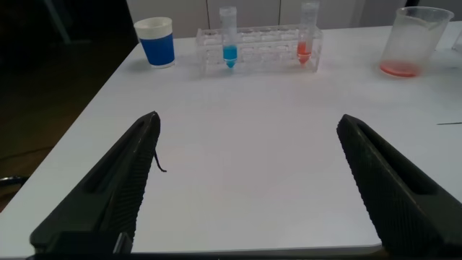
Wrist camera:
For grasp planning: is the width of the cup less than 30 mm?
No
Pretend the robot grabs the blue-pigment test tube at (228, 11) and brings it to the cup. Does the gripper carry it left or right in the frame?
Left
